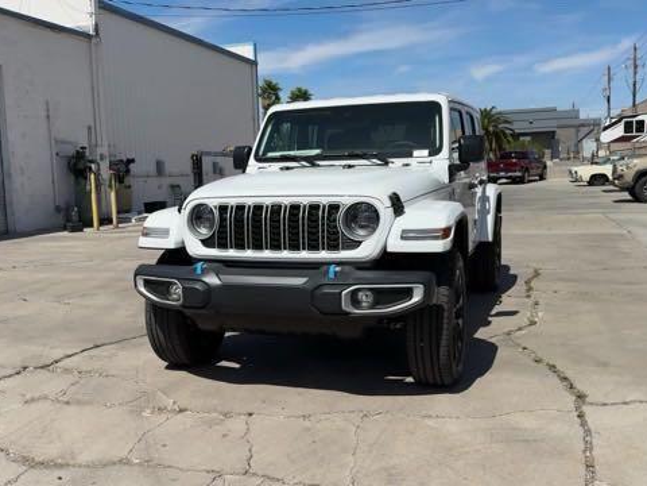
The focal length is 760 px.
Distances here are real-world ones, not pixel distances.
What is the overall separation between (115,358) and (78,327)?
1.26 m

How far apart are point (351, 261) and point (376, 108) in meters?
2.00

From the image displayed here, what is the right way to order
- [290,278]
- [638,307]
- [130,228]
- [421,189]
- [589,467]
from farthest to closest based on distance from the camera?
[130,228]
[638,307]
[421,189]
[290,278]
[589,467]

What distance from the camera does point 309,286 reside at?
4.07m

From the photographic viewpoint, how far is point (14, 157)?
1685 cm

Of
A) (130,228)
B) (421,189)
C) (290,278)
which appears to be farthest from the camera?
(130,228)

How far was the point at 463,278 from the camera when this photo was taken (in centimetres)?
483

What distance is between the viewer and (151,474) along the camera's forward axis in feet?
11.6

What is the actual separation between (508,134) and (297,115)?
6485 centimetres

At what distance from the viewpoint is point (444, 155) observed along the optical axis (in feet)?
18.3

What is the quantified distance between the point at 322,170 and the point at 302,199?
38.5 inches

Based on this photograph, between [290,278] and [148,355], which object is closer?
[290,278]

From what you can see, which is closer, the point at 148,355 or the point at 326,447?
the point at 326,447

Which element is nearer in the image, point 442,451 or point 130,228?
point 442,451

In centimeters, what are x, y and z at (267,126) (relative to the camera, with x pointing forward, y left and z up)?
(613, 46, 95)

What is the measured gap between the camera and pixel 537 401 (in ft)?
14.5

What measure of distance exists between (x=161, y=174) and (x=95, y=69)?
4.62m

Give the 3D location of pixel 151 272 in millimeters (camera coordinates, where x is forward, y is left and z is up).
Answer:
(4479, 1026, -173)

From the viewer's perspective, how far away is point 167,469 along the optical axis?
11.7 ft

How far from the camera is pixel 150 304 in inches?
191

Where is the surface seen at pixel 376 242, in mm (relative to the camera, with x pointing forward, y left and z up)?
(4180, -293, 4)

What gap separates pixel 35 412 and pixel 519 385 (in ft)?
9.61

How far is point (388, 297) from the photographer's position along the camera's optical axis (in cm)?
404
